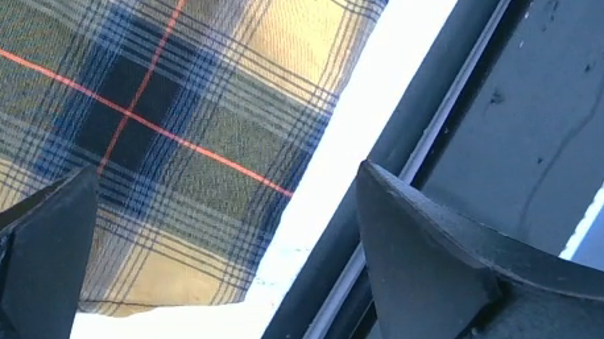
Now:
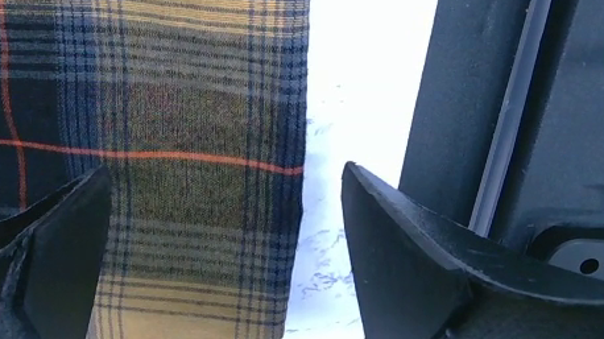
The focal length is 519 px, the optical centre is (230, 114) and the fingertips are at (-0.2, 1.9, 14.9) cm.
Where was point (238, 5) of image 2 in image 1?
[308, 88]
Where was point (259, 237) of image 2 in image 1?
[251, 230]
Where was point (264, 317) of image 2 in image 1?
[239, 282]
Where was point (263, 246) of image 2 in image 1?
[252, 236]
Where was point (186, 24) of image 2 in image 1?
[274, 86]
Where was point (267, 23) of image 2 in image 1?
[318, 103]
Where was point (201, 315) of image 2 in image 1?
[200, 270]
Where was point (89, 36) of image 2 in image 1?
[211, 67]
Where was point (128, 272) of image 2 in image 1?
[162, 227]
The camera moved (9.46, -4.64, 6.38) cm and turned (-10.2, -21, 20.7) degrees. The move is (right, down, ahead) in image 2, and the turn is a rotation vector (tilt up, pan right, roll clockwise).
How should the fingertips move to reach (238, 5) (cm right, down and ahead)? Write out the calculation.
In image 1: (308, 88)
Lens distortion: small
Without the rotation = (308, 88) rotated by (10.2, 21, -20.7) degrees = (490, -84)
Disparity in x = 490 - 238 = 252 px
Pixels from centre = 490 - 230 = 260 px
Depth = (focal length * move right - pixels from centre * move ahead) / disparity = (519 * 9.46 - 260 * 6.38) / 252 = (4909.74 - 1658.8) / 252 = 3250.94 / 252 = 12.9 cm
Right of the camera = (x - centre x) * depth / focal length = (238 - 230) * 12.9 / 519 = 0.2 cm
Down from the camera = (y - centre y) * depth / focal length = (5 - 114) * 12.9 / 519 = -2.7 cm
Offset = (right, down, depth) - fingertips = (0.2, -2.7, 12.9) - (-0.2, 1.9, 14.9) = (0.4, -4.6, -2.0) cm
Would closing now pinch that exact spot? no
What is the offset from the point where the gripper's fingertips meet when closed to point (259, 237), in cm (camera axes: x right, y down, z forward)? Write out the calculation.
In image 1: (251, 230)
Lens distortion: small
Without the rotation = (251, 230) rotated by (10.2, 21, -20.7) degrees = (474, 91)
Disparity in x = 474 - 259 = 215 px
Pixels from centre = 474 - 230 = 244 px
Depth = (focal length * move right - pixels from centre * move ahead) / disparity = (519 * 9.46 - 244 * 6.38) / 215 = (4909.74 - 1556.72) / 215 = 3353.02 / 215 = 15.6 cm
Right of the camera = (x - centre x) * depth / focal length = (259 - 230) * 15.6 / 519 = 0.9 cm
Down from the camera = (y - centre y) * depth / focal length = (237 - 114) * 15.6 / 519 = 3.7 cm
Offset = (right, down, depth) - fingertips = (0.9, 3.7, 15.6) - (-0.2, 1.9, 14.9) = (1.1, 1.8, 0.7) cm
Would closing now pinch that exact spot? maybe
